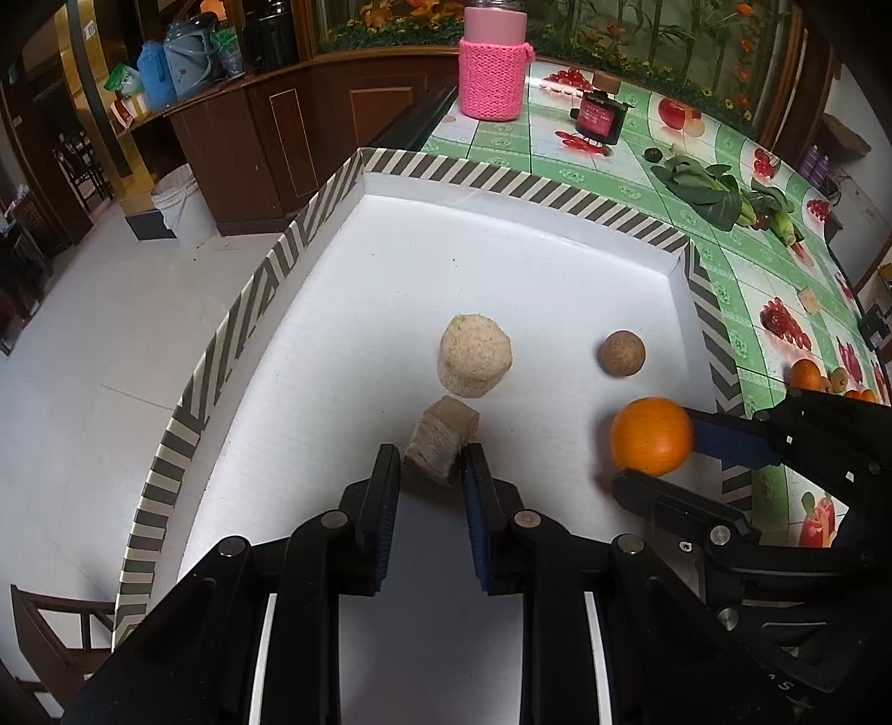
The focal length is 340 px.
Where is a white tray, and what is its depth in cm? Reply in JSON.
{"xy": [602, 207], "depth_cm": 17.4}
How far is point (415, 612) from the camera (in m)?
0.101
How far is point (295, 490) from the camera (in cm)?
12.0
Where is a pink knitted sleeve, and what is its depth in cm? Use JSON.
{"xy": [491, 73], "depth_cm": 26.3}
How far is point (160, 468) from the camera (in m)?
0.085
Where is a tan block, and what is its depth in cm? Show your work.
Pixel: (444, 438)
Edge pixels: (424, 471), (461, 401)
Size in the image = √((461 - 424)² + (471 - 401)²) = 79 px
Real size ≈ 2.7 cm
Depth = focal length · real size / size in the image = 340 · 2.7 / 79 = 11.6 cm
